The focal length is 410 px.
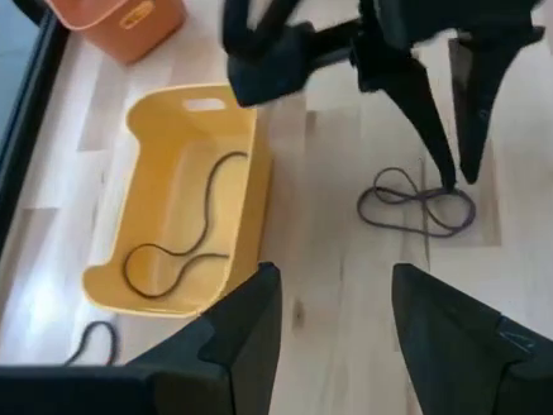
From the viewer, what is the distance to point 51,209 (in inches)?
14.64

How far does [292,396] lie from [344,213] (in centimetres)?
12.2

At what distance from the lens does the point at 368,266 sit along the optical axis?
26.3 cm

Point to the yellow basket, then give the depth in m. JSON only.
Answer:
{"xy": [181, 198], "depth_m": 0.325}

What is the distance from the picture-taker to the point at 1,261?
370mm

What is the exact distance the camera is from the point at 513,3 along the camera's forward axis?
0.116 meters

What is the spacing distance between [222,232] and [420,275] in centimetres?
22.1

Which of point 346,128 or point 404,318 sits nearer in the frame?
point 404,318

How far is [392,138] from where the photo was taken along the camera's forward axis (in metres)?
0.288

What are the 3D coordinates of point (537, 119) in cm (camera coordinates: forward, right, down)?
(25.9, 17.2, -5.8)

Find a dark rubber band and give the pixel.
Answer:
(414,205)

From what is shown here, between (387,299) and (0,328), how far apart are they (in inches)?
12.24

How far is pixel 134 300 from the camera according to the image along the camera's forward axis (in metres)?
0.280

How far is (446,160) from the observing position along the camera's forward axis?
0.202 metres

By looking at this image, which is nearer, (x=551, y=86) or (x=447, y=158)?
(x=447, y=158)

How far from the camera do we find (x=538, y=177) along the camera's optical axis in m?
0.246

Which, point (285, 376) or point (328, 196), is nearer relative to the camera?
point (285, 376)

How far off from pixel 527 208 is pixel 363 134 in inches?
4.65

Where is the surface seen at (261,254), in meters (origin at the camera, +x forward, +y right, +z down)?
(0.291, -0.010, 0.033)
